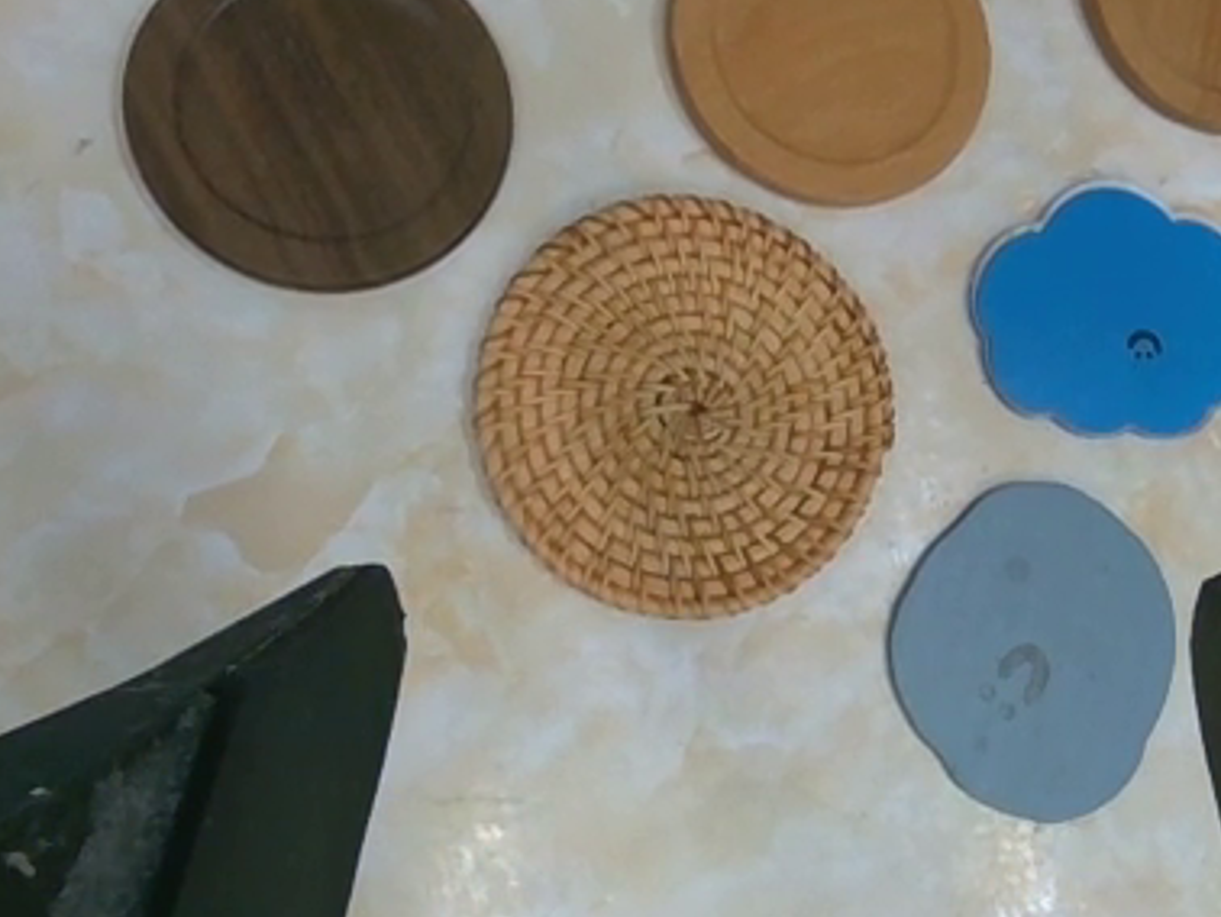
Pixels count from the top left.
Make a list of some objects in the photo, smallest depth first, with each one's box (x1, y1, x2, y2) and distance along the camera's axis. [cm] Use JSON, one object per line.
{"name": "woven rattan coaster", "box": [475, 197, 895, 617], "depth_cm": 35.4}
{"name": "gray coaster", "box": [888, 481, 1176, 823], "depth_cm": 37.6}

